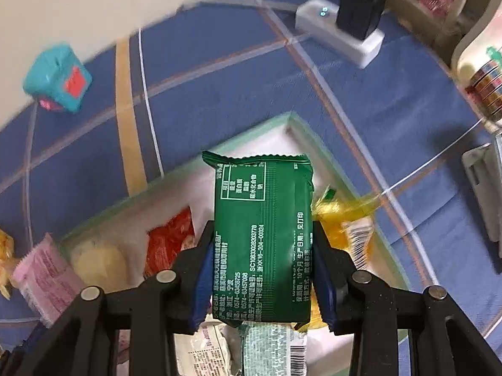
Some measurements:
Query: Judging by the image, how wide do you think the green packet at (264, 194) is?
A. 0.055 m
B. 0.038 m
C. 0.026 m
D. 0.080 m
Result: B
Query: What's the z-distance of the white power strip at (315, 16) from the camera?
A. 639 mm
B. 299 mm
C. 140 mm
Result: B
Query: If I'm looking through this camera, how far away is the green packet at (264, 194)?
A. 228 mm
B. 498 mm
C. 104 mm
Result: C
